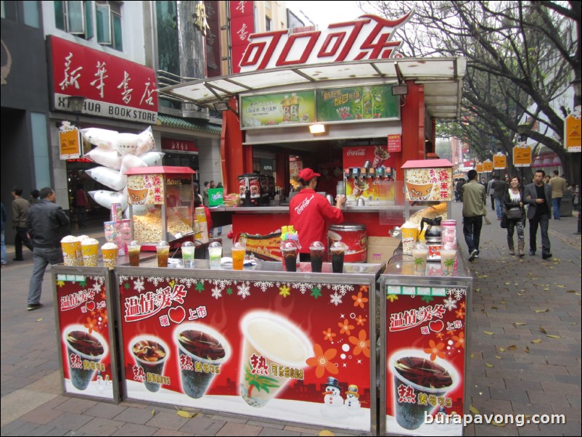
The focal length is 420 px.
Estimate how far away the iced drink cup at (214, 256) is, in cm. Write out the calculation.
Edges: (214, 241), (214, 269)
Actual span ≈ 22.2 cm
Span in the image = 269 - 241 = 28 px
Distance = focal length * actual span / span in the image = 420 * 22.2 / 28 = 333.0 cm
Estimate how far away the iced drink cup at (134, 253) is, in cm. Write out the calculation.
Edges: (134, 240), (134, 266)
Actual span ≈ 22.1 cm
Span in the image = 266 - 240 = 26 px
Distance = focal length * actual span / span in the image = 420 * 22.1 / 26 = 357.0 cm
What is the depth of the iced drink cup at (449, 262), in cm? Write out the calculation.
Edges: (448, 249), (448, 275)
Actual span ≈ 17.5 cm
Span in the image = 275 - 249 = 26 px
Distance = focal length * actual span / span in the image = 420 * 17.5 / 26 = 282.7 cm
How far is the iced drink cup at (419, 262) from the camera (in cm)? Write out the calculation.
Edges: (420, 248), (417, 275)
Actual span ≈ 18.9 cm
Span in the image = sqrt((420 - 417)^2 + (275 - 248)^2) = 27 px
Distance = focal length * actual span / span in the image = 420 * 18.9 / 27 = 294.0 cm
